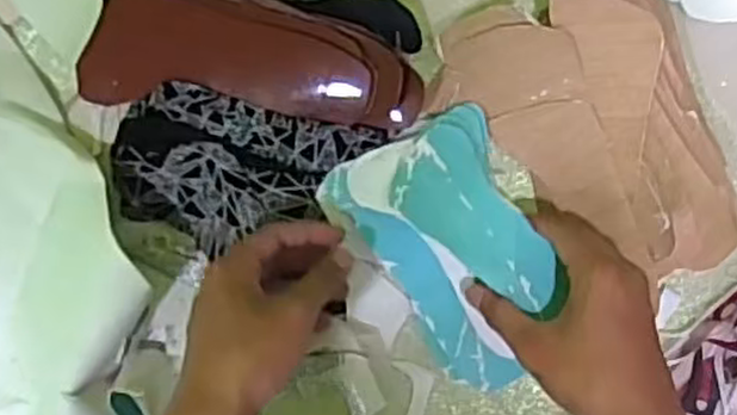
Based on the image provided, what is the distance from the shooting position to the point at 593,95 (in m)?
0.54

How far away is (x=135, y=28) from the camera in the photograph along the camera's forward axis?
0.55 metres

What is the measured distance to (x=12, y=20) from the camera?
0.59 meters

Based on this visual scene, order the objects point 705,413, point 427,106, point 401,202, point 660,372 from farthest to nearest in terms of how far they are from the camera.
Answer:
point 705,413
point 427,106
point 401,202
point 660,372

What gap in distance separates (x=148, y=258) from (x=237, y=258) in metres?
0.10

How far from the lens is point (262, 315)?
1.544ft

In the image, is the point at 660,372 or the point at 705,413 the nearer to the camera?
the point at 660,372

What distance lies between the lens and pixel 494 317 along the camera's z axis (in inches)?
19.72

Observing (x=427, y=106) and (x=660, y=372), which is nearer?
(x=660, y=372)

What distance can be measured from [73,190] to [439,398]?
0.26 meters

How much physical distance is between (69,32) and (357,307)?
0.24 m

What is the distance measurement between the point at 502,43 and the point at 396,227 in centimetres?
13.6

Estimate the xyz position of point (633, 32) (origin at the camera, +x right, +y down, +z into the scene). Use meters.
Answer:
(0.166, -0.109, 0.519)

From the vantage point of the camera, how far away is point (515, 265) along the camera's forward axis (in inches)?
19.95

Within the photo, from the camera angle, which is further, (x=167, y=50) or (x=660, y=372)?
(x=167, y=50)

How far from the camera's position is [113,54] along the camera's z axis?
1.820ft

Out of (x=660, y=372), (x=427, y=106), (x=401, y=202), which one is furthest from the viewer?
(x=427, y=106)

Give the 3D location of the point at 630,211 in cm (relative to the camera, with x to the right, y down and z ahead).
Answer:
(17.3, 0.2, 54.3)

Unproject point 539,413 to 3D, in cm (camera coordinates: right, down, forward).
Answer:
(11.9, 14.2, 57.4)

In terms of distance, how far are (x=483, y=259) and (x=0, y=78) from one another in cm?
32.1

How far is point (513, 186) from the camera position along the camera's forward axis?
1.900 feet

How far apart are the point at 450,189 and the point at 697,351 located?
925mm

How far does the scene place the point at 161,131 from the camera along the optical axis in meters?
0.57
